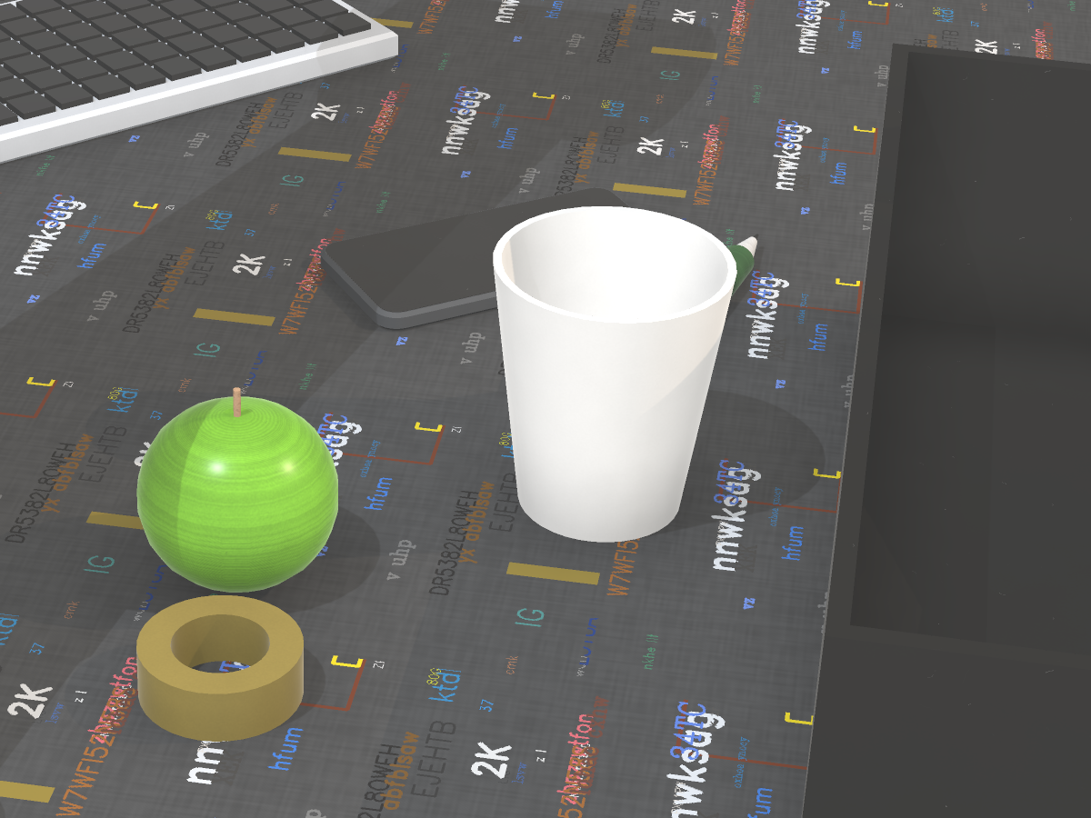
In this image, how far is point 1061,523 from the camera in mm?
1012

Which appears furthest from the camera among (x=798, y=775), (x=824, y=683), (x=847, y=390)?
(x=847, y=390)

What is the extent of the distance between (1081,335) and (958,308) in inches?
2.00

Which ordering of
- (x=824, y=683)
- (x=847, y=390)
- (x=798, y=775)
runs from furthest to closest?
(x=847, y=390), (x=798, y=775), (x=824, y=683)

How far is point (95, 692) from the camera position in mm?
905

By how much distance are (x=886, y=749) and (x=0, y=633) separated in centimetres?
32.3

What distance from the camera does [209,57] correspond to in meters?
1.289

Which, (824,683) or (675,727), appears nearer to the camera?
(824,683)

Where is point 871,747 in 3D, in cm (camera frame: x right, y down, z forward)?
(8.9, 9.3, 76.3)

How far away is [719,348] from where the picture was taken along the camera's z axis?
111.5 cm

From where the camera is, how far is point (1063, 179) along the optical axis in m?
1.096

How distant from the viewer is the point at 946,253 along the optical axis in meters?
1.121

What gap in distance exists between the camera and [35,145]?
1.229 metres

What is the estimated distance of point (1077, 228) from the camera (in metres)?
1.106

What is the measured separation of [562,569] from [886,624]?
0.115m

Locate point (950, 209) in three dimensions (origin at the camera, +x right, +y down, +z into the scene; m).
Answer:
(0.162, -0.080, 1.110)

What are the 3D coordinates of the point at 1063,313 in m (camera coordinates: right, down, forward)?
(0.210, -0.039, 1.126)

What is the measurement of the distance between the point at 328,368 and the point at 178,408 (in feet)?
0.212

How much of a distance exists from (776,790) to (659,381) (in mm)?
153

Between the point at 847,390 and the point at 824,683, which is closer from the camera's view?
the point at 824,683

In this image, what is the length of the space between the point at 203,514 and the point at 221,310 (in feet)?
0.716

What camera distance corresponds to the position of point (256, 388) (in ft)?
3.518
